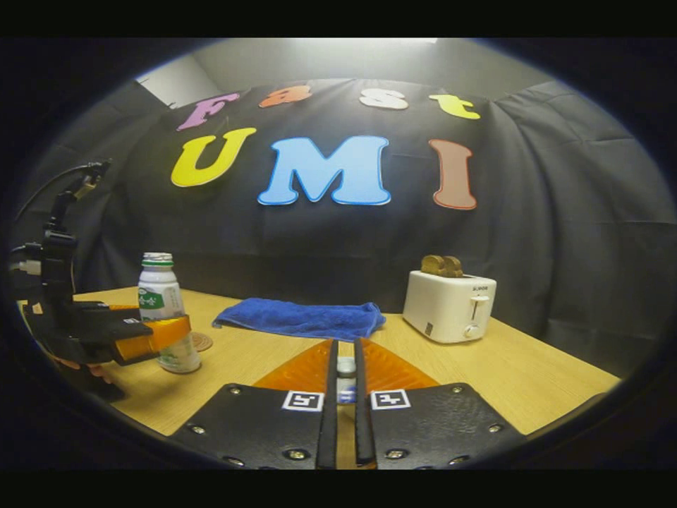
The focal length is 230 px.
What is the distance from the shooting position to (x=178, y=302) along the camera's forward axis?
0.201 m

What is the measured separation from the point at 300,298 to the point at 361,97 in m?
0.895

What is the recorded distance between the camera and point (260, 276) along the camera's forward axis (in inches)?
25.50

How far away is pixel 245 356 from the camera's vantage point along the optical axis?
0.296 m

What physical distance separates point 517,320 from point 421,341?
379mm

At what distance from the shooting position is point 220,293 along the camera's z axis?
0.658m

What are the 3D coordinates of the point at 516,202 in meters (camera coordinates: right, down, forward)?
(0.573, -0.191, 0.537)

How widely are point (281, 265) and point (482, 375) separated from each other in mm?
582

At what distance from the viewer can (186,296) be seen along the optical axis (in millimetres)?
597

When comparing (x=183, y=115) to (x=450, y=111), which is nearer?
(x=450, y=111)

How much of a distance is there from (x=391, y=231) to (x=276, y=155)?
467 mm

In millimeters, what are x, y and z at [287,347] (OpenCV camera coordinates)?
(-89, 186, 356)

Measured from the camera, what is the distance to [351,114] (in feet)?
2.202

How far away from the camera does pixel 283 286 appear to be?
64.3cm

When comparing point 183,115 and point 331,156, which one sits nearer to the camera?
point 331,156

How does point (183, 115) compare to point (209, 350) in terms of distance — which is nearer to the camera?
point (209, 350)

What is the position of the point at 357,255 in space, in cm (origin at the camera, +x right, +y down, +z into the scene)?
(5.2, 0.3, 62.0)

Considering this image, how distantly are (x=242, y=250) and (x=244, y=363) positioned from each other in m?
0.454

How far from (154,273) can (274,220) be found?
47.7cm

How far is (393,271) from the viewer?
614 millimetres

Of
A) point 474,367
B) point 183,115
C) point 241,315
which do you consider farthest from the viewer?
point 183,115

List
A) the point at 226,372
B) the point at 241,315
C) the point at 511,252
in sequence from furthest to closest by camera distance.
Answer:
the point at 511,252 → the point at 241,315 → the point at 226,372

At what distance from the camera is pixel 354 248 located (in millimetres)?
619
